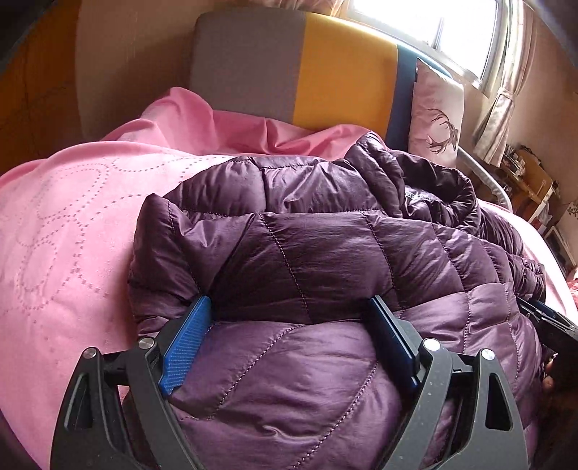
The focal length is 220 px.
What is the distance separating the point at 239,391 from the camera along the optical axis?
73 mm

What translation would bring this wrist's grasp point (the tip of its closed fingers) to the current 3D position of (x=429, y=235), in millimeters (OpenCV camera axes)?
(98, -40, 3)

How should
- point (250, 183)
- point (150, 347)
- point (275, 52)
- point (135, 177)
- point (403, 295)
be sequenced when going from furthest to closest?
point (275, 52)
point (135, 177)
point (250, 183)
point (403, 295)
point (150, 347)

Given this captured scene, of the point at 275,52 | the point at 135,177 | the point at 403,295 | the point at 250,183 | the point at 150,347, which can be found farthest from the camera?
the point at 275,52

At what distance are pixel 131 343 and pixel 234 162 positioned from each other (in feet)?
0.451

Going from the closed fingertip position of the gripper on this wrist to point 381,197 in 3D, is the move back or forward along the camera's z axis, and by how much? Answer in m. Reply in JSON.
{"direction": "forward", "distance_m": 0.041}

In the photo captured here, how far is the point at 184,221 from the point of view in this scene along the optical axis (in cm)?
11.4

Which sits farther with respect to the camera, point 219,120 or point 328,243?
point 219,120

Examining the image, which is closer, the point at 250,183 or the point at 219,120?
the point at 250,183

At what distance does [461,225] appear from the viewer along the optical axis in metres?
0.182

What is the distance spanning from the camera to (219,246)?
10.8 centimetres

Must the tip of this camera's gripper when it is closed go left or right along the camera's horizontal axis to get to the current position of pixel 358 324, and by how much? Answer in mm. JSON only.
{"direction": "right", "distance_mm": 36}

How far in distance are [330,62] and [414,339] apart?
825mm

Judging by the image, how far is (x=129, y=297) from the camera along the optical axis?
10.0 centimetres

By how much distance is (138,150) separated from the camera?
24.8 centimetres

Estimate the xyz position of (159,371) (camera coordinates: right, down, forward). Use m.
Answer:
(-0.047, 0.047, 0.062)

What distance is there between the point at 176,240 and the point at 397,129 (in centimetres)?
90.5

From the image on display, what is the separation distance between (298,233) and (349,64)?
80.0 cm

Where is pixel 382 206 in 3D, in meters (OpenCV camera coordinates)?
(0.075, -0.029, 0.169)

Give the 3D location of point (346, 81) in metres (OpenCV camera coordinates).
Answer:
(0.204, -0.564, 0.617)

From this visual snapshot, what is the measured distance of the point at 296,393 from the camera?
7.0 cm

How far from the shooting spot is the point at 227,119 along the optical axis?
62.1cm

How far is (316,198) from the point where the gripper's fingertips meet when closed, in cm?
7.1

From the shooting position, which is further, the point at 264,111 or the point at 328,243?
the point at 264,111

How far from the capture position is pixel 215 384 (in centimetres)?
7.4

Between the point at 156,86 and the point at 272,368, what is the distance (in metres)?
0.953

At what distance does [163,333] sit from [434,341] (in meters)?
0.109
